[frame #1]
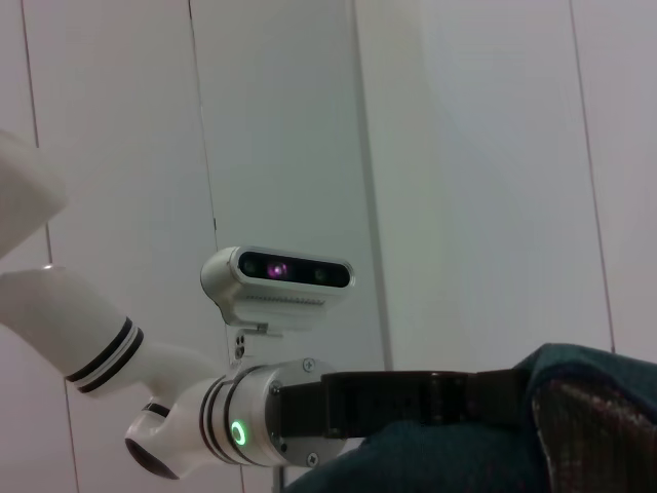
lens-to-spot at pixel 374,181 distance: 1.36 m
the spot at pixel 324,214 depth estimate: 1.38 m
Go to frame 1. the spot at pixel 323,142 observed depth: 1.38 m
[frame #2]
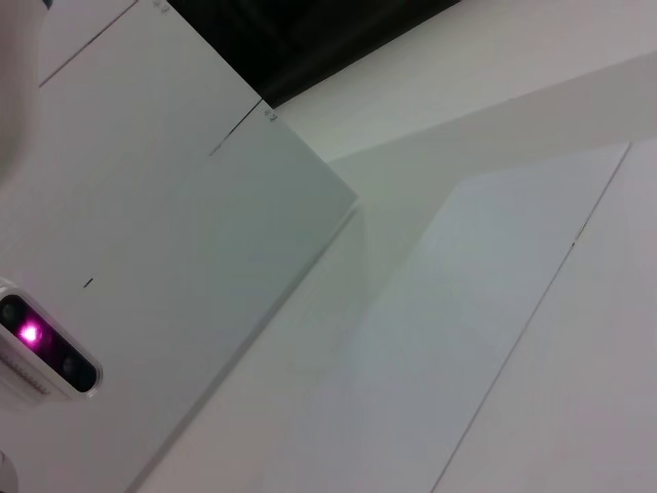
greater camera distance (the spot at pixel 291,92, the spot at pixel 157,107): The spot at pixel 291,92
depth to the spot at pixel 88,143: 1.35 m
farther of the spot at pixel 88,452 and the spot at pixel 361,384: The spot at pixel 88,452
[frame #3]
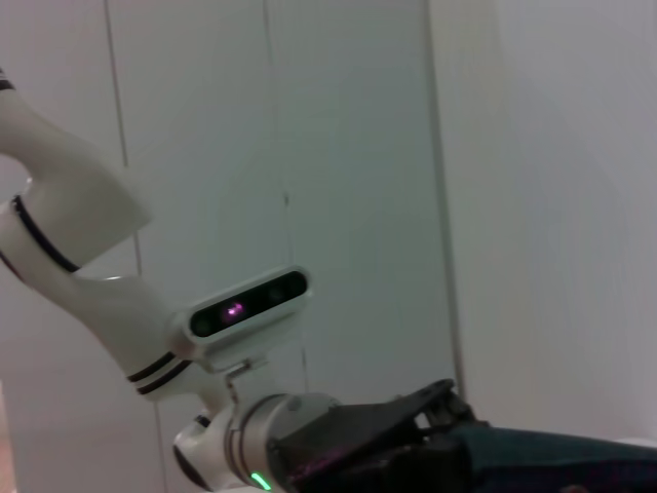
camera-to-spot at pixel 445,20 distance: 1.26 m
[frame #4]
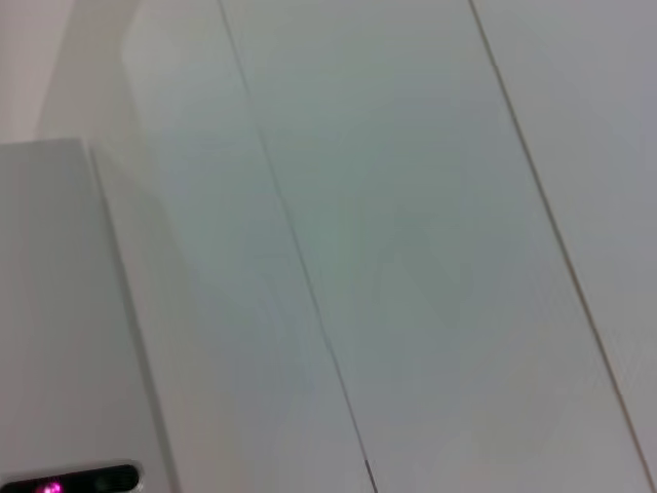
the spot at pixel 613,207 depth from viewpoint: 0.47 m
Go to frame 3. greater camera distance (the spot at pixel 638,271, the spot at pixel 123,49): The spot at pixel 123,49
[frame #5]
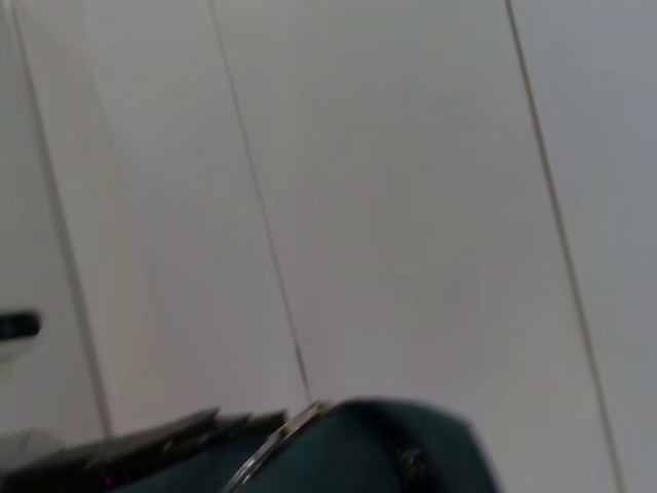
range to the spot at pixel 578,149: 0.44 m
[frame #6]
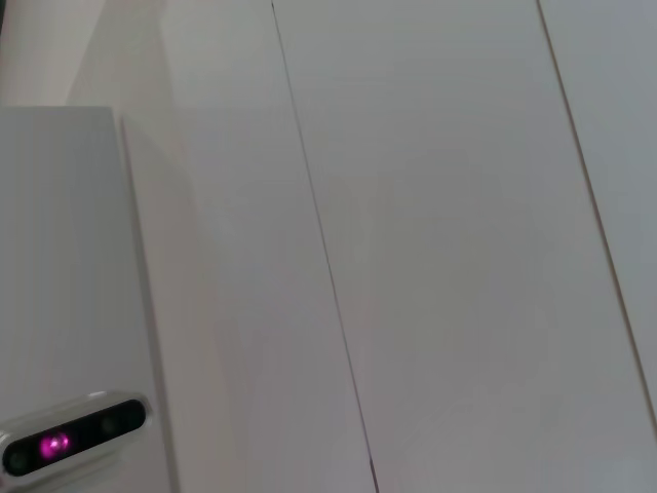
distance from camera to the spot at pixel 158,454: 1.36 m
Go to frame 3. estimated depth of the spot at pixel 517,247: 1.04 m
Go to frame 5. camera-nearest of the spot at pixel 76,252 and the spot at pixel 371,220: The spot at pixel 371,220
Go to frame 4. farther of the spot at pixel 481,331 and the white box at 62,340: The white box at 62,340
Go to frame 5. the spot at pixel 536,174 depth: 0.46 m
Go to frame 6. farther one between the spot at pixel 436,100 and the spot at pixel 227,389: The spot at pixel 227,389
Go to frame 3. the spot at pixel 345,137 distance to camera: 1.39 m
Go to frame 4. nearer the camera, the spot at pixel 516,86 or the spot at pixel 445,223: The spot at pixel 516,86
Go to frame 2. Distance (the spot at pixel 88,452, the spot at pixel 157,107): 0.76 m
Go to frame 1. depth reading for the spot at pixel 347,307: 1.39 m
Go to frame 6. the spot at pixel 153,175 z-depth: 1.31 m
